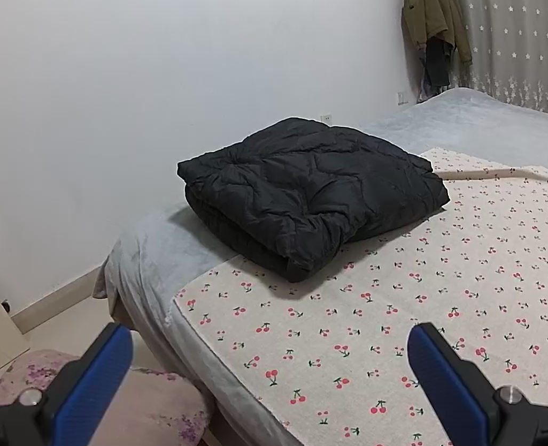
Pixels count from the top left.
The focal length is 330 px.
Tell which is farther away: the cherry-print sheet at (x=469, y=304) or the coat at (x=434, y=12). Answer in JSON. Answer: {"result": "coat"}
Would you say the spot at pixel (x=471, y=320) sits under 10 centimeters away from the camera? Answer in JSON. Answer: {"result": false}
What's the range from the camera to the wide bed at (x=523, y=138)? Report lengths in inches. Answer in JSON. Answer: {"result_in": 31.6}
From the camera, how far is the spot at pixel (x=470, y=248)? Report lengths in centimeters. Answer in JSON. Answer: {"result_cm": 40.0}
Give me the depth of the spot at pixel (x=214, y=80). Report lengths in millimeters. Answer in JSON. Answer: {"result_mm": 1291}
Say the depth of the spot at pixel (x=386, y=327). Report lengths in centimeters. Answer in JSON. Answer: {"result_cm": 31.4}
